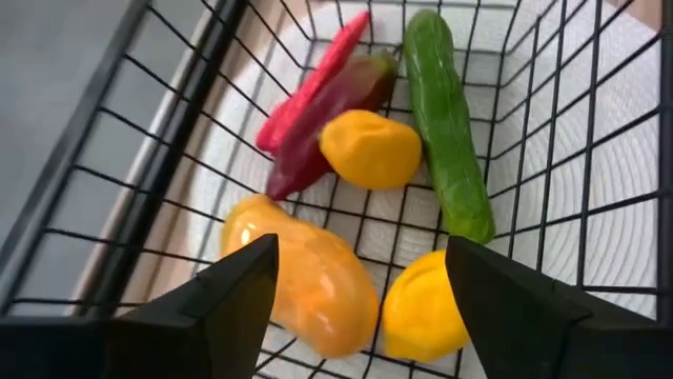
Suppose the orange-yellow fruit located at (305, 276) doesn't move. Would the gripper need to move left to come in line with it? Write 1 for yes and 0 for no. 1
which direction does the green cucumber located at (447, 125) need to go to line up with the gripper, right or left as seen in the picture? left
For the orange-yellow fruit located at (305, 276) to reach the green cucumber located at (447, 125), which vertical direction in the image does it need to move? up
